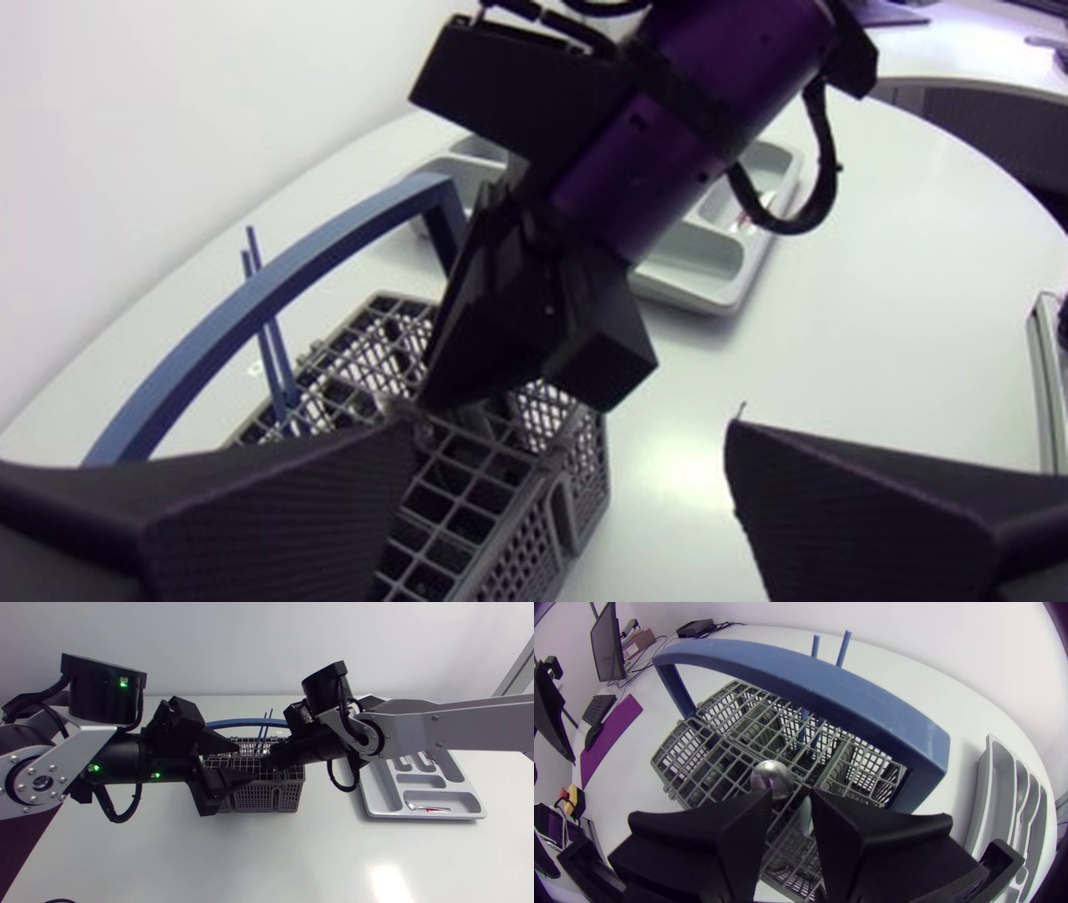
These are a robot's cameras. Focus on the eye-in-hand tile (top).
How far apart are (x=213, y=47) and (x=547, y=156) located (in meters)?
0.656

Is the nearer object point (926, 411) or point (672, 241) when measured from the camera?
point (926, 411)

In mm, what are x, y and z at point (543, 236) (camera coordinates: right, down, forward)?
(3, -19, 176)

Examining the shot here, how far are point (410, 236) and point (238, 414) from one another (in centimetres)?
26.0

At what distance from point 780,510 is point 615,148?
0.116 meters

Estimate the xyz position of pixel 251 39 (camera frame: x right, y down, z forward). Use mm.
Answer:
(-375, -336, 649)

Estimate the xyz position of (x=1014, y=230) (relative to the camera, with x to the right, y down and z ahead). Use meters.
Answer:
(0.518, -0.071, 0.471)

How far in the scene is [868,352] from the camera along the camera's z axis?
15.47 inches

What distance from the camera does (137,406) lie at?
14.1 centimetres

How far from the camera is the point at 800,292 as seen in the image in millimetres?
456

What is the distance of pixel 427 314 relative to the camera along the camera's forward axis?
1.007ft

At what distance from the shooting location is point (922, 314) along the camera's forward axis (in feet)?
1.353

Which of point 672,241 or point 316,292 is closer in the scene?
point 672,241

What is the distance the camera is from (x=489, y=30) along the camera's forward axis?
156 mm

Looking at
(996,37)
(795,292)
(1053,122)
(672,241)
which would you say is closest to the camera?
(795,292)

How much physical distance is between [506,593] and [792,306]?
334mm

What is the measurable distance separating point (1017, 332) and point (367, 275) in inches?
23.83

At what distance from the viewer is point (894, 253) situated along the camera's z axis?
18.71 inches

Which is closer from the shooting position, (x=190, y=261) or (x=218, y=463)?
(x=218, y=463)

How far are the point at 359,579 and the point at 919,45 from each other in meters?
1.398

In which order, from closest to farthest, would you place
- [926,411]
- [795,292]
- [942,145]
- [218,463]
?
[218,463]
[926,411]
[795,292]
[942,145]

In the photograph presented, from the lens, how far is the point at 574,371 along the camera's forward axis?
0.137 metres

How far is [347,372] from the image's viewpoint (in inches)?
11.41
